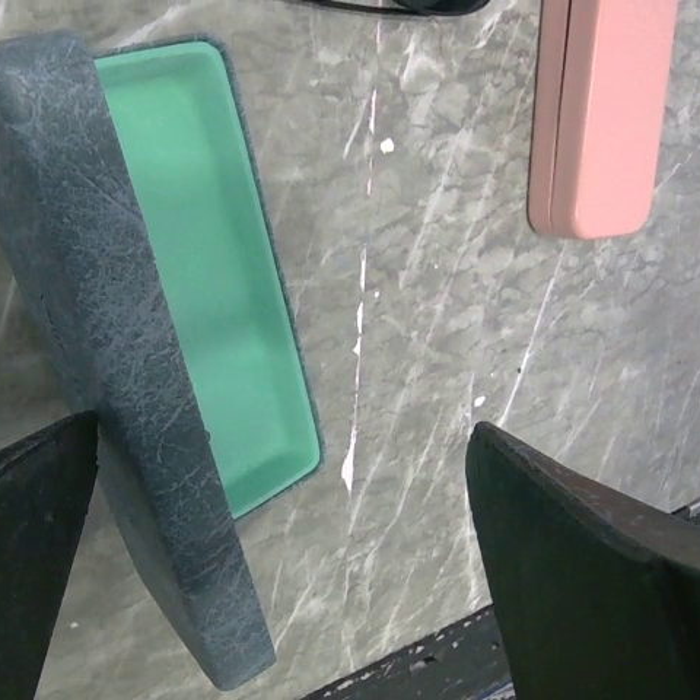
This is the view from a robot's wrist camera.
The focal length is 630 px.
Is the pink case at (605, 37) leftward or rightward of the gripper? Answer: right
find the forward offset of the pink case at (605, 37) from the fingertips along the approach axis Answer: approximately 20.4 centimetres
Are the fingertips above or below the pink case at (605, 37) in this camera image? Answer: below
